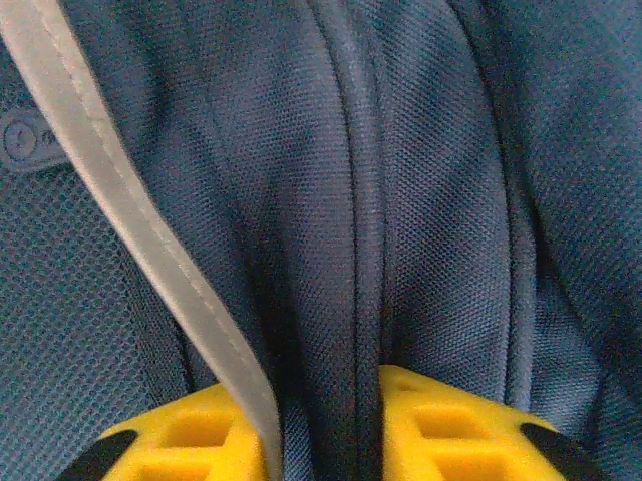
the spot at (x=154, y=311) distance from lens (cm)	8.4
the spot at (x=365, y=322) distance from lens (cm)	7.7
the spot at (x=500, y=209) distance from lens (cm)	8.9
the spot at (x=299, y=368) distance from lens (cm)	8.6
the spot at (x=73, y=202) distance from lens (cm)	8.1
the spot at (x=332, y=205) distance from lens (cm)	7.5
